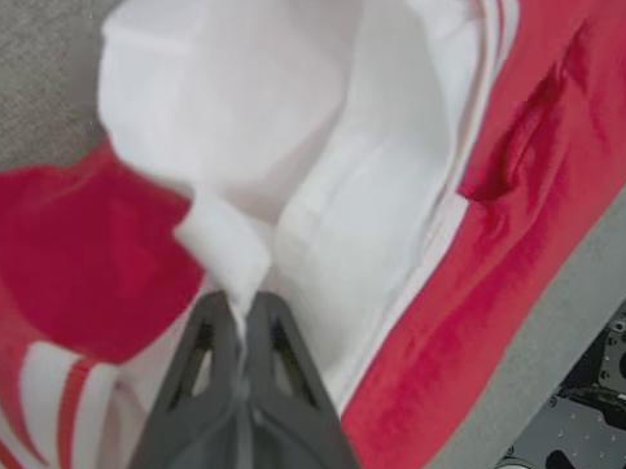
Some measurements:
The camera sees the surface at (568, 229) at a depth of 235 millimeters.
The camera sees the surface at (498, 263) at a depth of 218 millimeters.
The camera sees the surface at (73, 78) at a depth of 172 millimeters.
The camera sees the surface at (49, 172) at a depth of 164 millimeters.
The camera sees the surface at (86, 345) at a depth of 162 millimeters.
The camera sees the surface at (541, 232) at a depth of 228 millimeters.
